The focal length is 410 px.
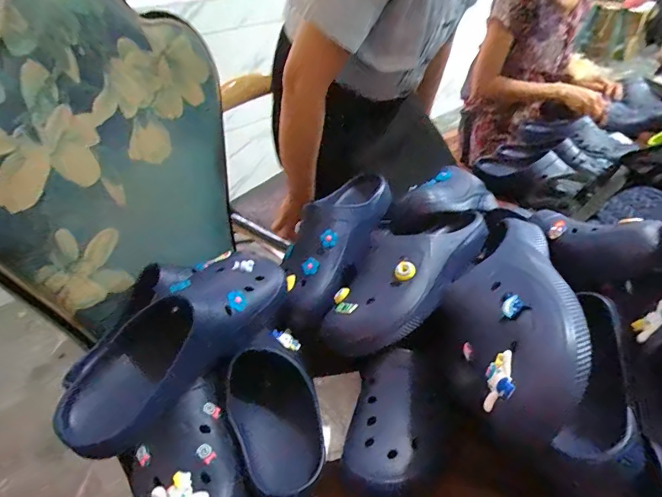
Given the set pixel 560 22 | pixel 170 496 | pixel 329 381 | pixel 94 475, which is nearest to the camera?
pixel 170 496

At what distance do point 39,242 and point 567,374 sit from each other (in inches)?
22.20

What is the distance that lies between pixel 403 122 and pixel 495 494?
76.7 centimetres

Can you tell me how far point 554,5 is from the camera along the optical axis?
3.786 feet

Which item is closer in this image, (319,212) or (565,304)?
(565,304)

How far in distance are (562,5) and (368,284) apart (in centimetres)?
117.5

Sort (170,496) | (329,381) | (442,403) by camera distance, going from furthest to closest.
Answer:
(329,381) → (442,403) → (170,496)

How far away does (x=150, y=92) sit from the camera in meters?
0.560

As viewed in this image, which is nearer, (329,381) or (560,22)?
(329,381)

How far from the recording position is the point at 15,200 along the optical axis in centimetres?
43.5

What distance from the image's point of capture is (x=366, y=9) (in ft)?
2.124

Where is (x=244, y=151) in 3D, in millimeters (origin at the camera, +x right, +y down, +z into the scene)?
(-419, -469, 1983)

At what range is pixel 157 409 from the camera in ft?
1.454

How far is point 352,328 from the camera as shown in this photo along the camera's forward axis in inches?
19.69

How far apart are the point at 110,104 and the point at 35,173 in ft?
0.394

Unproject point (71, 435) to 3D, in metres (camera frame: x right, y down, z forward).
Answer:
(-0.247, 0.178, 0.393)

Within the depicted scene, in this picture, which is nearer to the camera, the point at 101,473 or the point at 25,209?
the point at 25,209

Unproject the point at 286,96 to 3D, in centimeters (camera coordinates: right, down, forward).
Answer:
(-8.2, -27.9, 75.4)

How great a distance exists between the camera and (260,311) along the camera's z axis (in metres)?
0.519

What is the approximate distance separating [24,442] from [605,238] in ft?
4.738

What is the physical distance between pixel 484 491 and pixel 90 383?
441 millimetres

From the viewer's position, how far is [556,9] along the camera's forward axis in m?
1.173

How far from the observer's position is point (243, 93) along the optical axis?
124.3 centimetres
